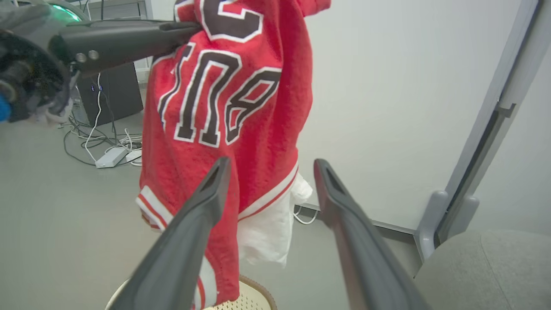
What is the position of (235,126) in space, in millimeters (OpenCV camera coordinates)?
(-26, -18, 141)

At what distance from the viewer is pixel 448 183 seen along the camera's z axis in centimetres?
56.5

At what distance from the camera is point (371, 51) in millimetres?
506

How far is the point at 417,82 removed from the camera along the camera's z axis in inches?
19.63

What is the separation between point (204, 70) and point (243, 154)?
6.9 centimetres

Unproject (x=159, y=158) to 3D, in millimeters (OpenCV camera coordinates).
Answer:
(-74, 3, 135)

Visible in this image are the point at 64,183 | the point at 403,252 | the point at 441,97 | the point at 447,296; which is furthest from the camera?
the point at 64,183

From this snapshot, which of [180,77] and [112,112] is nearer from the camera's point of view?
[180,77]

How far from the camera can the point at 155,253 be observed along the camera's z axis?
0.202ft

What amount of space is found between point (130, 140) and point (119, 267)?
3.034ft

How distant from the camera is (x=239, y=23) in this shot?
11.8 centimetres

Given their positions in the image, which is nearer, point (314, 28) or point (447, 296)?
point (447, 296)

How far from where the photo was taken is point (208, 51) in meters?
0.112

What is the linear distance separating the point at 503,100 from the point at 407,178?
0.920 feet

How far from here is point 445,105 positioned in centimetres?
49.6

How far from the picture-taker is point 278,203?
0.189 metres

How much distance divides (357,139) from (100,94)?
1.769 meters

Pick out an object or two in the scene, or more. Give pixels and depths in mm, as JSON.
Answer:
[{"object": "jersey", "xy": [223, 95], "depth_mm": 123}]
